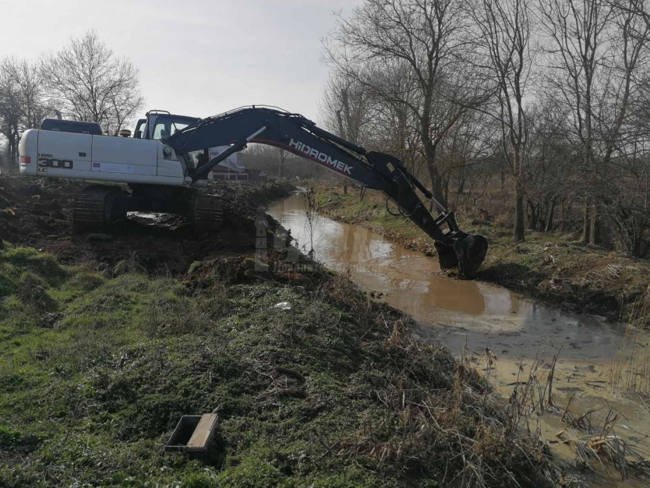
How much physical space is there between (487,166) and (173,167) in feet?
53.9

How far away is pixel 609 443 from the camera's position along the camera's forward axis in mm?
4665

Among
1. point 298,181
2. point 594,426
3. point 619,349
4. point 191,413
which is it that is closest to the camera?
point 191,413

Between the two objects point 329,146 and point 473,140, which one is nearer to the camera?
point 329,146

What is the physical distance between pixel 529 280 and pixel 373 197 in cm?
1908

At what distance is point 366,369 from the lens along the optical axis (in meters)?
5.39

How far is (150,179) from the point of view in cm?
1128

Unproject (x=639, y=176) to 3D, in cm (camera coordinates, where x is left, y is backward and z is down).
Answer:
(-646, -1045, -139)

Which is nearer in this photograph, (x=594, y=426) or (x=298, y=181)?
(x=594, y=426)

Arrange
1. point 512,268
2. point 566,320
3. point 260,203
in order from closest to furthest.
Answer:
1. point 566,320
2. point 512,268
3. point 260,203

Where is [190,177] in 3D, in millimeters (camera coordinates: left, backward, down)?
(3085, -11568, -1529)

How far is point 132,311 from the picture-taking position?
22.0 ft

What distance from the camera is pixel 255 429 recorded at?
3926 mm

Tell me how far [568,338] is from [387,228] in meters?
13.1

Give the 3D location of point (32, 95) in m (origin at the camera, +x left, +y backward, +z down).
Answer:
(18.76, -32.18, -9.52)

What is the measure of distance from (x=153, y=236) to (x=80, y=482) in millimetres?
9138

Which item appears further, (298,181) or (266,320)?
(298,181)

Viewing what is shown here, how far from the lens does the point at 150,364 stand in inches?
189

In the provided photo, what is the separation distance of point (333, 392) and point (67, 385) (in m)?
2.36

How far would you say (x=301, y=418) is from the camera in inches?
161

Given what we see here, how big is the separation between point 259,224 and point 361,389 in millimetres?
8393

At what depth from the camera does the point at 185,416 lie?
13.1ft

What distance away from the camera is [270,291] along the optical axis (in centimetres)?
750
